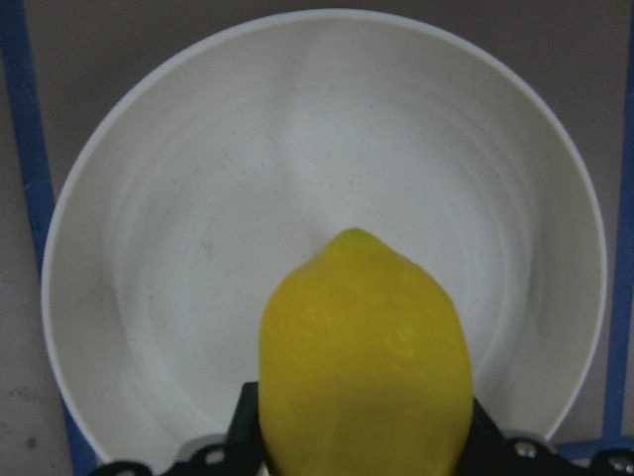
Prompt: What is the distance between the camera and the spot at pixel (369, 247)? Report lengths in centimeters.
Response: approx. 15.9 cm

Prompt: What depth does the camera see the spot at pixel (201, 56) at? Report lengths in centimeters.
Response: approx. 14.0 cm

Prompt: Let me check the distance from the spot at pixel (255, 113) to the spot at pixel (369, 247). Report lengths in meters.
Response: approx. 0.062 m

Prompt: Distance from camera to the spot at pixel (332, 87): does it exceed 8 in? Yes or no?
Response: no

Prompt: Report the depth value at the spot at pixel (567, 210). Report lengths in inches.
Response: approx. 6.7 in

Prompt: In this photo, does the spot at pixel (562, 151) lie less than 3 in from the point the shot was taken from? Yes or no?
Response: no

